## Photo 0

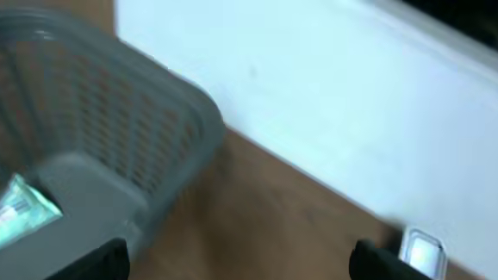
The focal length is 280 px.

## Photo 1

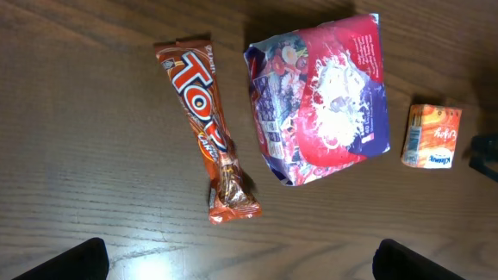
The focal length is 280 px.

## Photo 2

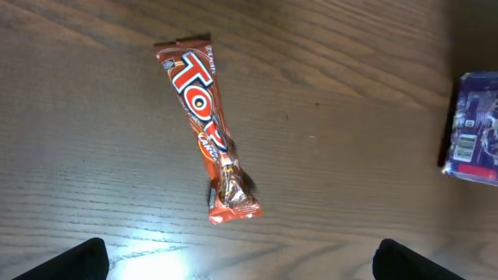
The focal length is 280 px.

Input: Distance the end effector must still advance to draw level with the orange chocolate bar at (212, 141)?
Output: 16 centimeters
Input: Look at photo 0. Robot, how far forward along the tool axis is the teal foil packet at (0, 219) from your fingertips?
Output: 23 centimeters
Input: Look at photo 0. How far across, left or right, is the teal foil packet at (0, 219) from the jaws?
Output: left: 33 centimeters
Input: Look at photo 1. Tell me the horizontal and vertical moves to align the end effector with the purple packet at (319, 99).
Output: right: 7 centimeters; up: 1 centimeter
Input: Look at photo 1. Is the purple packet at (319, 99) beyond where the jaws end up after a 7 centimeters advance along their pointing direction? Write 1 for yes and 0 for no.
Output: 1
